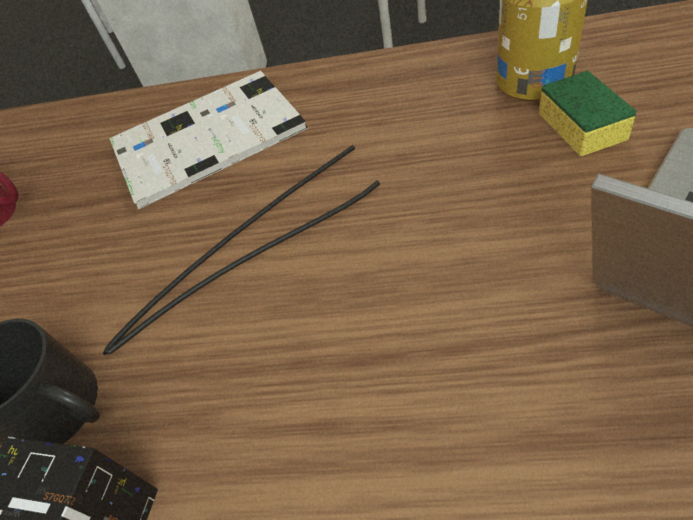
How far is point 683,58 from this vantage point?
0.61 meters

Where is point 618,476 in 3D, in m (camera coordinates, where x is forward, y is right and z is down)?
(0.353, 0.183, 0.145)

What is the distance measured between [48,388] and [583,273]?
0.44 meters

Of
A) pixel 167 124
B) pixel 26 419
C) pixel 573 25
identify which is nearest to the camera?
pixel 26 419

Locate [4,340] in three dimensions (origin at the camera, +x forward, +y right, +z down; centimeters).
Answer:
(44.9, -29.2, 6.8)

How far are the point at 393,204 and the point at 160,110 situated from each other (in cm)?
39.9

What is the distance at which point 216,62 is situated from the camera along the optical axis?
1732 millimetres

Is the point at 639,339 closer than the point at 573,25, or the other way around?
the point at 639,339

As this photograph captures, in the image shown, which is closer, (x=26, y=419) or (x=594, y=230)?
(x=594, y=230)

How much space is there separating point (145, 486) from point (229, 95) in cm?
51.1

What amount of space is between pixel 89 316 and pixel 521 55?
0.53 m

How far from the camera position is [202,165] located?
629 mm

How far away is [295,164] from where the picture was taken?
617mm

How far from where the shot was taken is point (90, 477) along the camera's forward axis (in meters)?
0.33

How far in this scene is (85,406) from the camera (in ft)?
1.32

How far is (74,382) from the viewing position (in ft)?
1.44

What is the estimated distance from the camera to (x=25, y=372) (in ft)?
1.57
